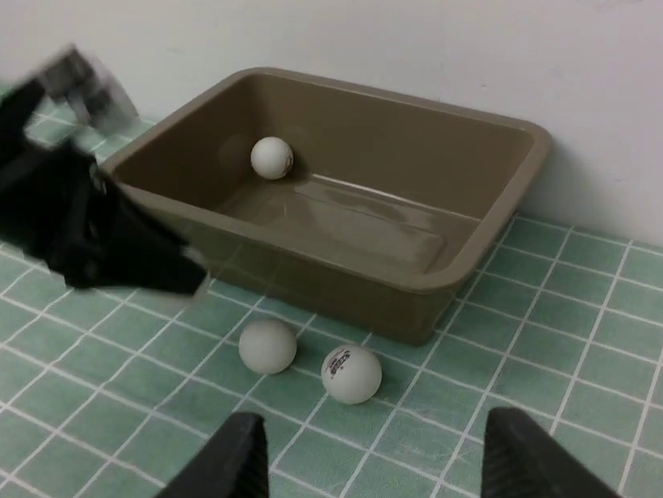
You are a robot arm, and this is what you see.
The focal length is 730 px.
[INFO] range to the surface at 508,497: 4 inches
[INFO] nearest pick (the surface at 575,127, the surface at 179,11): The surface at 575,127
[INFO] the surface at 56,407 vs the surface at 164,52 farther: The surface at 164,52
